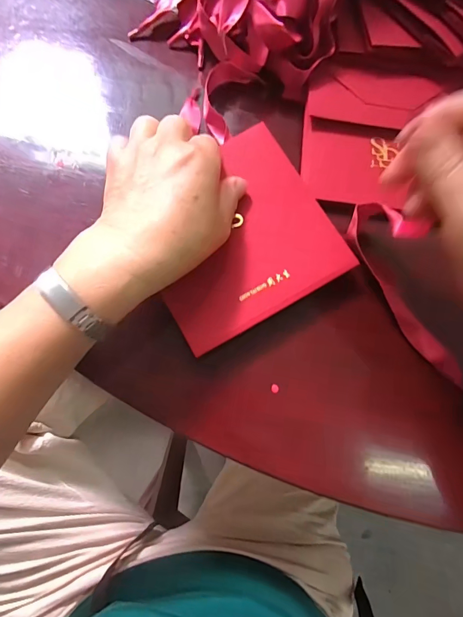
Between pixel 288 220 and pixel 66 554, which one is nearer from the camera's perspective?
pixel 288 220

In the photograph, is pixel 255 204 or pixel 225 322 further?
pixel 255 204

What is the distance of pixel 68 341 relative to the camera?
0.654ft

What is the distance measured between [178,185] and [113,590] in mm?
364

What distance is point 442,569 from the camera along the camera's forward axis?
3.368ft

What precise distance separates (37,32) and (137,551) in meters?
0.51

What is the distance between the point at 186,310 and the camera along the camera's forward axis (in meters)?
0.24

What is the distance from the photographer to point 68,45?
0.31 m

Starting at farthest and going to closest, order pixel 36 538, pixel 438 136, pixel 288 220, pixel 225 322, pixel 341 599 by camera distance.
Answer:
pixel 341 599 > pixel 36 538 > pixel 288 220 > pixel 225 322 > pixel 438 136

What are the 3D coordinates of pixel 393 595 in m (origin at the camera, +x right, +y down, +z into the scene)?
(0.507, 0.899, 1.093)

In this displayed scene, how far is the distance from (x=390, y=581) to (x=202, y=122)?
140.9cm

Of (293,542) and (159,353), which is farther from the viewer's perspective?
(293,542)

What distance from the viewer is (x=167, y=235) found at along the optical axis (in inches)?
7.68

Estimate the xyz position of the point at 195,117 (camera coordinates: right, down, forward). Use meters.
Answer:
(-0.030, -0.159, 0.292)

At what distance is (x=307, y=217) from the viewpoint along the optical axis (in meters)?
0.27

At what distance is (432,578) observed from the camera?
3.421ft

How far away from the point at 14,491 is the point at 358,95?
0.47 m

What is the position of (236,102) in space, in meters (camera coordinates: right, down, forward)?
(0.005, -0.201, 0.340)

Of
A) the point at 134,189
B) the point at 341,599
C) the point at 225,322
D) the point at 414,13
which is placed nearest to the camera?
the point at 134,189

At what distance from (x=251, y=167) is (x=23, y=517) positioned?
38.0cm

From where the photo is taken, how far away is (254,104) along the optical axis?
0.34 meters

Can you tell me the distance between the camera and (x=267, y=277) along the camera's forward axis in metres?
0.25

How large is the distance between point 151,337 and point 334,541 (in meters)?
0.36
